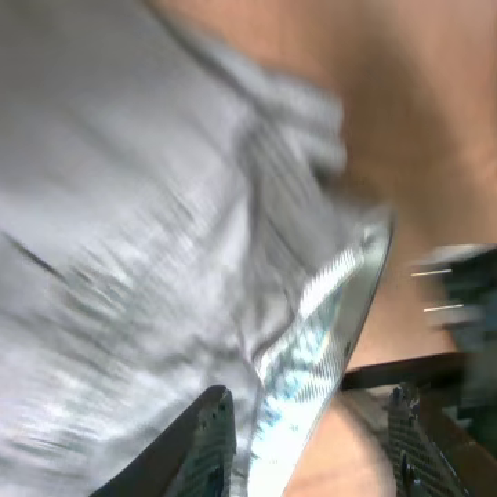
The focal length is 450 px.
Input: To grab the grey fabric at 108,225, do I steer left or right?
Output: left
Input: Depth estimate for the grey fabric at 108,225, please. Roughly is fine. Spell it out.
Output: twenty-five centimetres
